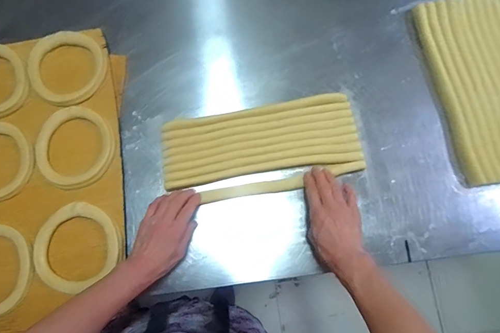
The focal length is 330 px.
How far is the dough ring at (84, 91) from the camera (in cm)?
62.4
